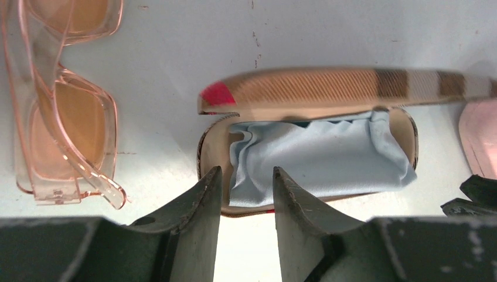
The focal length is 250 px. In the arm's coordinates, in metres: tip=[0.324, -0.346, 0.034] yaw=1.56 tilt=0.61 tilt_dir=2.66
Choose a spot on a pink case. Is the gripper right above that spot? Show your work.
Pink case: at (479, 116)
Going straight down, the gripper lands at: (243, 166)
Offset right in the image ≈ 0.191 m
Offset up in the image ≈ 0.019 m
Image right, in the arm's axes = (cos(yaw), sin(yaw)) = (cos(1.56), sin(1.56)) = (0.011, 1.000)
Image up, in the arm's axes = (-sin(yaw), cos(yaw)) = (-1.000, 0.011)
Move = offset right * image right + offset up * image up = 0.191 * (0.011, 1.000) + 0.019 * (-1.000, 0.011) = (-0.017, 0.191) m
New position = tip + move = (0.324, -0.346) + (-0.017, 0.191) = (0.307, -0.155) m
Length of the move = sqrt((-0.017)^2 + 0.191^2) = 0.192 m
Lined up (within 0.02 m)? 0.192 >= 0.02, so no
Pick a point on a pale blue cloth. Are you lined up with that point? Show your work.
Pale blue cloth: at (340, 155)
Going straight down, the gripper lands at: (243, 166)
Offset right in the image ≈ 0.069 m
Offset up in the image ≈ 0.000 m
Image right, in the arm's axes = (cos(yaw), sin(yaw)) = (cos(1.56), sin(1.56)) = (0.011, 1.000)
Image up, in the arm's axes = (-sin(yaw), cos(yaw)) = (-1.000, 0.011)
Move = offset right * image right + offset up * image up = 0.069 * (0.011, 1.000) + 0.000 * (-1.000, 0.011) = (0.001, 0.069) m
New position = tip + move = (0.324, -0.346) + (0.001, 0.069) = (0.325, -0.277) m
Length of the move = sqrt(0.001^2 + 0.069^2) = 0.069 m
Lined up (within 0.02 m)? 0.069 >= 0.02, so no
